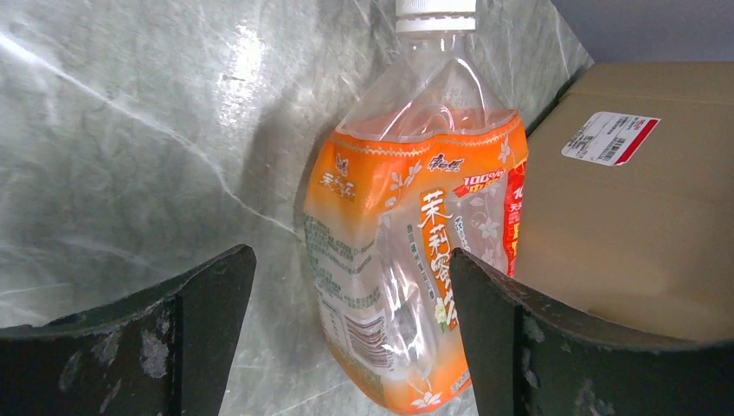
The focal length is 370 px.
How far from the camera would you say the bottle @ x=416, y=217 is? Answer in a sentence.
The image puts the bottle @ x=416, y=217 at a depth of 16.8 cm.
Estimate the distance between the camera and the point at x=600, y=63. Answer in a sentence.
The point at x=600, y=63 appears at a camera distance of 30.7 cm.
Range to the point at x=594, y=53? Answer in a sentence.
Looking through the camera, the point at x=594, y=53 is about 32.6 cm away.
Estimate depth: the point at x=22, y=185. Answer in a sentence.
The point at x=22, y=185 is at a depth of 10.5 cm.
